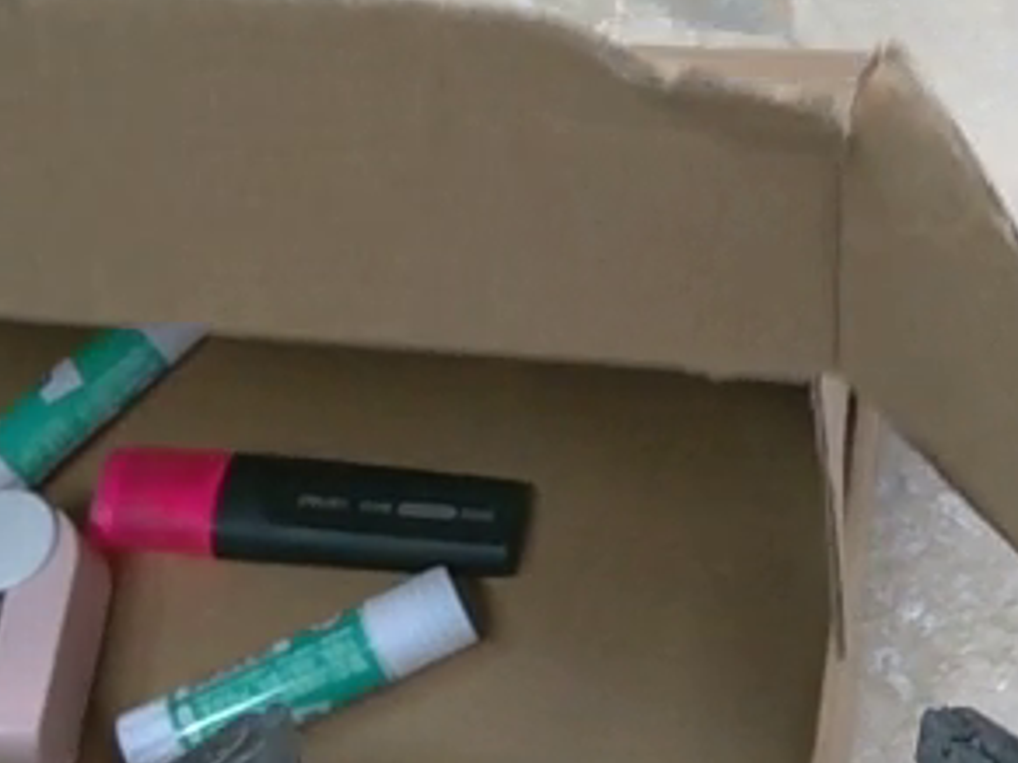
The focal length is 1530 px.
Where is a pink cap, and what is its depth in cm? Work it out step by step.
Location: (152, 502)
Edge pixels: (96, 497), (215, 503)
Size in the image = √((215 − 96)² + (503 − 497)²) = 119 px
True size ≈ 3.0 cm
Depth = focal length × true size / size in the image = 1530 × 3.0 / 119 = 38.6 cm
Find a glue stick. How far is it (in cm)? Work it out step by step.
Location: (411, 624)
Edge pixels: (128, 759), (464, 601)
Size in the image = √((464 − 128)² + (759 − 601)²) = 371 px
True size ≈ 8.4 cm
Depth = focal length × true size / size in the image = 1530 × 8.4 / 371 = 34.6 cm
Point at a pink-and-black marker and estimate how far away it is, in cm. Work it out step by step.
Location: (267, 509)
Edge pixels: (97, 495), (526, 529)
Size in the image = √((526 − 97)² + (529 − 495)²) = 430 px
True size ≈ 10.5 cm
Depth = focal length × true size / size in the image = 1530 × 10.5 / 430 = 37.4 cm
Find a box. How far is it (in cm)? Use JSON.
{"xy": [596, 271], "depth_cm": 18.5}
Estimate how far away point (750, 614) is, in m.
0.35
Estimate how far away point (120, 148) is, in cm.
18.2
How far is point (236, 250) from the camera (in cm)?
19.2
